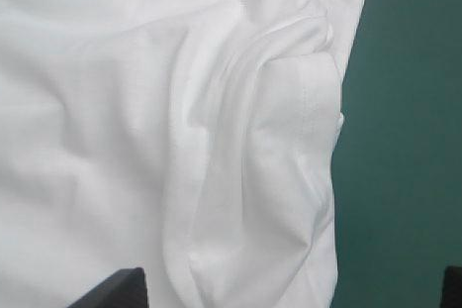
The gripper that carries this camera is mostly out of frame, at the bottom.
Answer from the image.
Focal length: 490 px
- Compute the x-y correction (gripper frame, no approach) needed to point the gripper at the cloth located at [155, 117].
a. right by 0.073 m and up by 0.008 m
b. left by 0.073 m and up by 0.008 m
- b
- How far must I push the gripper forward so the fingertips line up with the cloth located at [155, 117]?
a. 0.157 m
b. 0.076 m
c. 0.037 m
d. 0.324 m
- a
